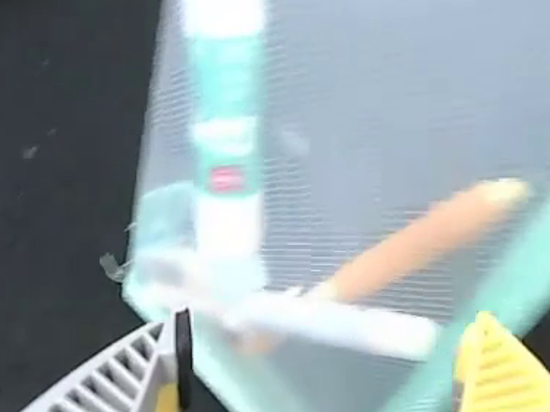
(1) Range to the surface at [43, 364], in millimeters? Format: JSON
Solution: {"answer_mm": 256}
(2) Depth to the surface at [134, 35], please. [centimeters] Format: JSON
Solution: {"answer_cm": 36.4}
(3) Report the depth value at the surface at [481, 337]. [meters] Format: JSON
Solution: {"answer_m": 0.125}
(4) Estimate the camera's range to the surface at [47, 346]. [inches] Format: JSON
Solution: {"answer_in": 10.3}
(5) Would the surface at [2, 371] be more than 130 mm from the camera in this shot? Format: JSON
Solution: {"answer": true}
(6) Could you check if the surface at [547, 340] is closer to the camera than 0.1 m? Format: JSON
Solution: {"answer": false}
